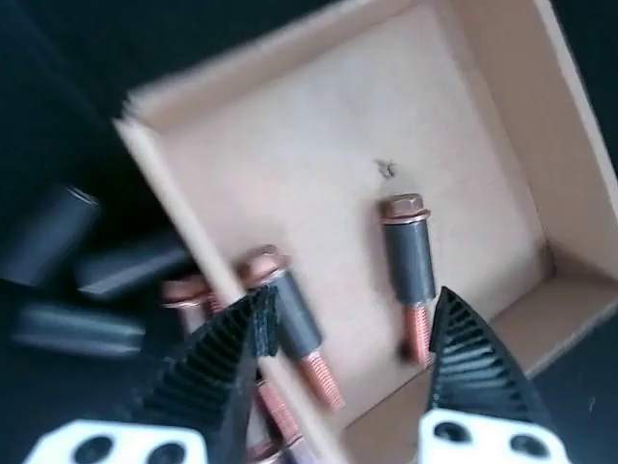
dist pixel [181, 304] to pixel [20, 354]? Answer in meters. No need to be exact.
0.06 m

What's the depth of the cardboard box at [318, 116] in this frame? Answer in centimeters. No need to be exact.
19 cm

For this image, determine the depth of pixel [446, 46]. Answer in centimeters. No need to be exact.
21 cm

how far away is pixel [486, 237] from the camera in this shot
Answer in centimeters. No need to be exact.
23 cm

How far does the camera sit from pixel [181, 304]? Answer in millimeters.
178 mm

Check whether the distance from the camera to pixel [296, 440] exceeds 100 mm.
yep

